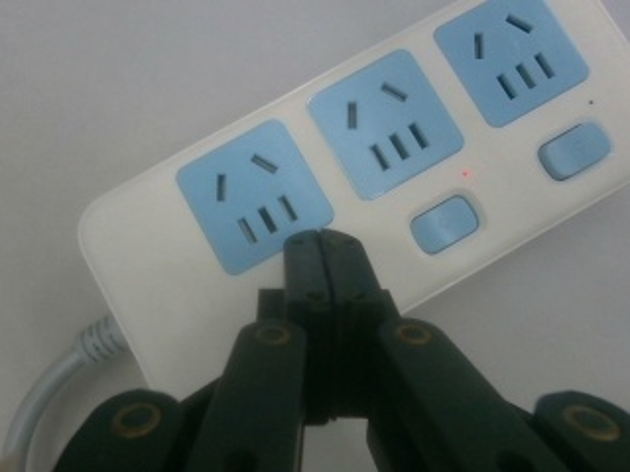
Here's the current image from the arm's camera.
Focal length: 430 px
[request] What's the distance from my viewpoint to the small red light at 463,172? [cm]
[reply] That's 12.3cm.
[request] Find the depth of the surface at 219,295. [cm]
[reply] The depth is 11.5cm.
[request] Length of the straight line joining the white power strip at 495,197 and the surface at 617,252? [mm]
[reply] About 65mm, straight-line.
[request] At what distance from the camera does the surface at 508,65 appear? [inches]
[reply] The surface at 508,65 sits about 5.0in away.
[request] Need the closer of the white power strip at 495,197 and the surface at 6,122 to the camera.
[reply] The white power strip at 495,197 is closest.
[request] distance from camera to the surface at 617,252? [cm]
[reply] Close to 15.5cm.
